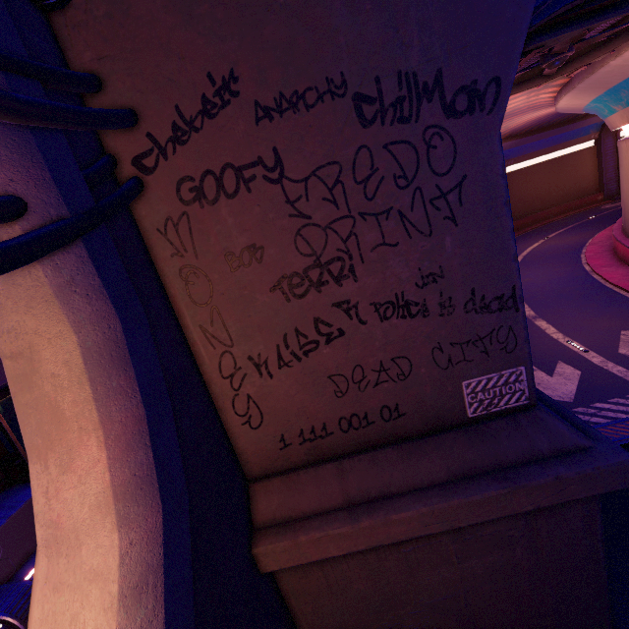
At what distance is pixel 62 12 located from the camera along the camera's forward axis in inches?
135

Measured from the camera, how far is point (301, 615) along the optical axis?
5.13m

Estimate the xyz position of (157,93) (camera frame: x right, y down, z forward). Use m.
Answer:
(-1.80, -2.54, 3.62)

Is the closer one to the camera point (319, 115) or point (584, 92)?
point (319, 115)

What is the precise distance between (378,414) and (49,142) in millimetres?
4752

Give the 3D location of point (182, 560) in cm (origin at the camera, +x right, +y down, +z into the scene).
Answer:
(-113, 211, 269)

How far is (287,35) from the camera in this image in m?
3.48

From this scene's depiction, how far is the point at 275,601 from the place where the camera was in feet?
15.5

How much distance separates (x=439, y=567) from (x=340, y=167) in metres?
6.03

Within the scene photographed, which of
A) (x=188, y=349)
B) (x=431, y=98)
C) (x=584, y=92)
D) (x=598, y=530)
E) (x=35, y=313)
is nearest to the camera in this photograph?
(x=35, y=313)

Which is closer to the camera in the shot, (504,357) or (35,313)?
(35,313)

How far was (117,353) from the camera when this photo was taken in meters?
2.74

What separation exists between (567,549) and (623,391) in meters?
8.85

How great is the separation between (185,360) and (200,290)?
3.12 feet

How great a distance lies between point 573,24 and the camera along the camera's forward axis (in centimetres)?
813

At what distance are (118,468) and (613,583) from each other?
30.0ft

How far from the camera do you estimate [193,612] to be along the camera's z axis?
264 centimetres

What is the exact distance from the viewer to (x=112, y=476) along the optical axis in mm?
2525

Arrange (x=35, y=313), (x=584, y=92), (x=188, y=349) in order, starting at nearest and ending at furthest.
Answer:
1. (x=35, y=313)
2. (x=188, y=349)
3. (x=584, y=92)

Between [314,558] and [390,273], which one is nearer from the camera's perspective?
[390,273]

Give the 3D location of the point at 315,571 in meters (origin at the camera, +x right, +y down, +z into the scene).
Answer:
(0.02, 4.00, 4.89)

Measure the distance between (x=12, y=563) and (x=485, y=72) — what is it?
342 inches

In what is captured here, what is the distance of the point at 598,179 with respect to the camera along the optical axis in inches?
1729
